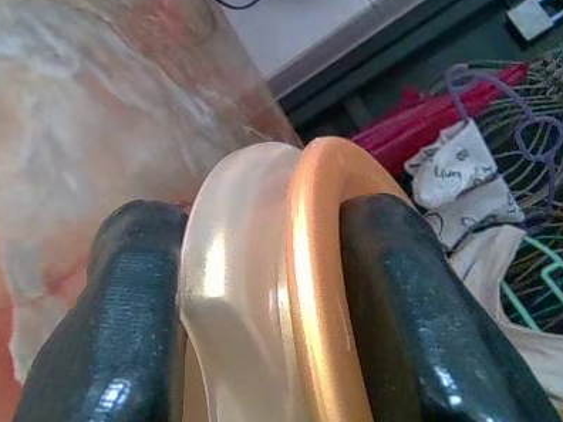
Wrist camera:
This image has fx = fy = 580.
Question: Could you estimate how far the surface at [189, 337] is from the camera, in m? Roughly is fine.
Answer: 0.07m

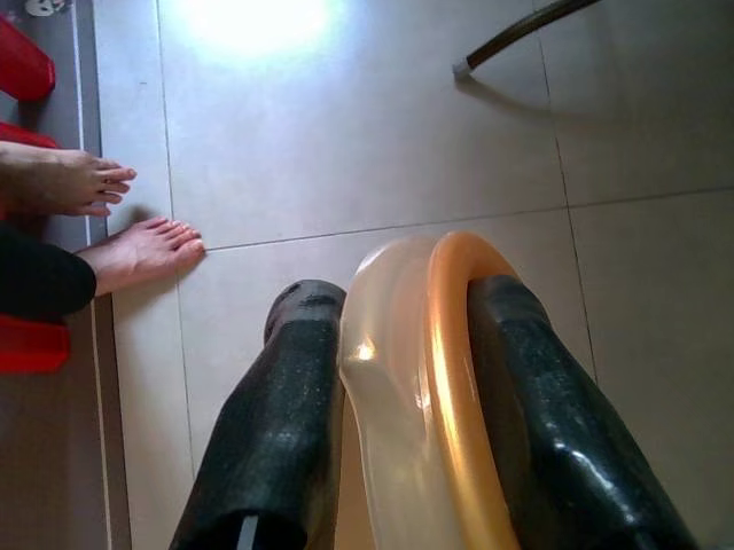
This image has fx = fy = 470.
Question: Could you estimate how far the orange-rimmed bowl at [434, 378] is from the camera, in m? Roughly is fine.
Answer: 0.07m

